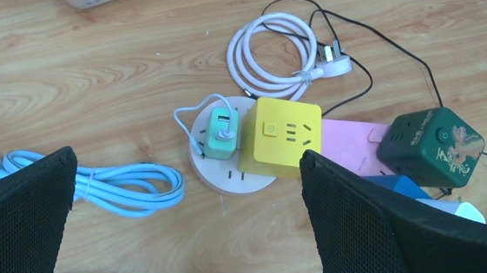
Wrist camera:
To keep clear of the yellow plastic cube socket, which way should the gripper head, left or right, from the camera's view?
left
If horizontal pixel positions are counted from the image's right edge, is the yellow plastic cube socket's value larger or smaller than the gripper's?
smaller
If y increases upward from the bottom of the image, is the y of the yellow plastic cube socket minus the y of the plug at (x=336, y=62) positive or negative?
negative
